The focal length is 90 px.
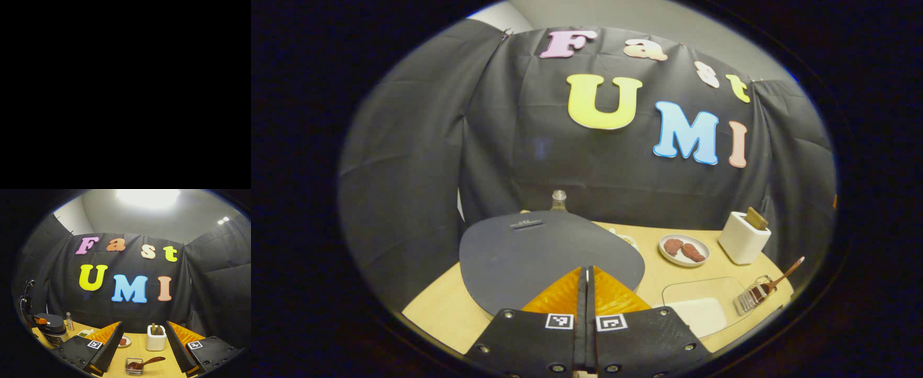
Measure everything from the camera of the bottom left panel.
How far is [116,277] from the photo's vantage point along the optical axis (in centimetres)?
97.5

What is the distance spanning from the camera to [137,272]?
0.992 metres

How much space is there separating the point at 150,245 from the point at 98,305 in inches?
43.53

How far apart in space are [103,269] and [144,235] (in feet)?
2.962

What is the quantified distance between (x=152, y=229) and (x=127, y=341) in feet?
10.578

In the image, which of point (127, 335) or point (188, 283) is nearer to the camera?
point (127, 335)

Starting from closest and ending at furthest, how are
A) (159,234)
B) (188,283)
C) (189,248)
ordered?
1. (188,283)
2. (189,248)
3. (159,234)

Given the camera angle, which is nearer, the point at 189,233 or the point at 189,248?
the point at 189,248

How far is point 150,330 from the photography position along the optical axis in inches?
19.50

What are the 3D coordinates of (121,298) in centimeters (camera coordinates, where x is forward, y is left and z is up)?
(92.1, 5.1, -17.9)

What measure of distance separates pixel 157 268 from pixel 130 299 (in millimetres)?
522

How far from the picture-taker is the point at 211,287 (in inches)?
20.32

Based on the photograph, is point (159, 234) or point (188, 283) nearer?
point (188, 283)

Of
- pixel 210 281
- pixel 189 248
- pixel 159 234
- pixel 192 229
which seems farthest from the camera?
pixel 159 234

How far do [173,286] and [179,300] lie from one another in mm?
213

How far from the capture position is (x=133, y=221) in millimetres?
2167

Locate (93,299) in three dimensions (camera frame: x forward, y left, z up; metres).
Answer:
(0.914, 0.360, -0.198)

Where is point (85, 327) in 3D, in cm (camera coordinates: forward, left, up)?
(76.1, 47.6, -51.6)

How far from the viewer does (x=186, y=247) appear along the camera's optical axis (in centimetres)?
104.8

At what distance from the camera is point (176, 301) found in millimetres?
891

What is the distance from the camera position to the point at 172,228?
196.0cm

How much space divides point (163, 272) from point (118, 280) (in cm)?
55.6

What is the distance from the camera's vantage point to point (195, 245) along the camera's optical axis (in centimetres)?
82.2
